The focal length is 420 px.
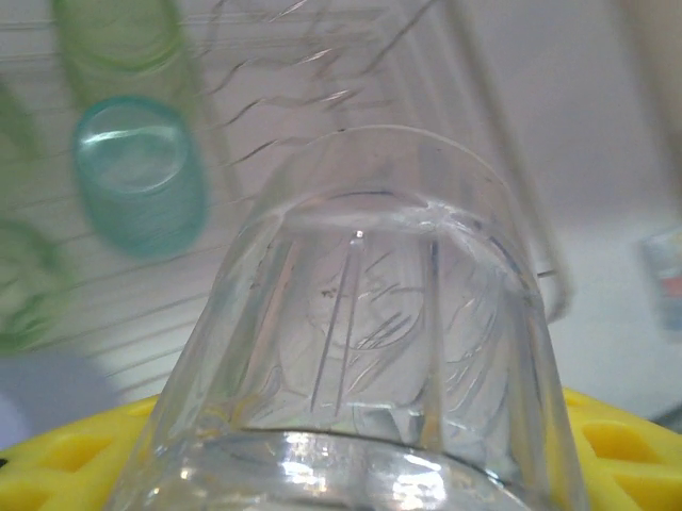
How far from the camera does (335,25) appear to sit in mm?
413

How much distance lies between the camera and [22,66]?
30.0 centimetres

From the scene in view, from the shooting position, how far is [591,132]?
0.535 meters

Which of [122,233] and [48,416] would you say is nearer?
[122,233]

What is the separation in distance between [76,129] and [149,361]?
0.167m

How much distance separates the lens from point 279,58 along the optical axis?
0.380m

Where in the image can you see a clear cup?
(362,318)

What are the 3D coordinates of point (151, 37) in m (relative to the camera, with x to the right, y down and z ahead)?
(-0.102, -0.117, 0.222)

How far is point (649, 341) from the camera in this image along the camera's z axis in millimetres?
493

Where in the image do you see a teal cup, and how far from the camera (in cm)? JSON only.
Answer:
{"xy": [139, 175], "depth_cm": 20.0}

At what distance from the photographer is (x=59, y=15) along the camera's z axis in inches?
8.12

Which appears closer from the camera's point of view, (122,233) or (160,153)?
(160,153)

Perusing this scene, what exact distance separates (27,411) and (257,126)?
0.863ft

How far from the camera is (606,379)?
455 mm

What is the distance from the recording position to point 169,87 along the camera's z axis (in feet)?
0.791

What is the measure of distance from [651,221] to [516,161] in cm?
22.9

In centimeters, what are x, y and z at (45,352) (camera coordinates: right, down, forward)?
(-19.4, 6.4, 27.1)

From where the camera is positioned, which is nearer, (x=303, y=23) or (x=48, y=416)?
(x=48, y=416)

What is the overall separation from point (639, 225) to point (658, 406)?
0.220 metres
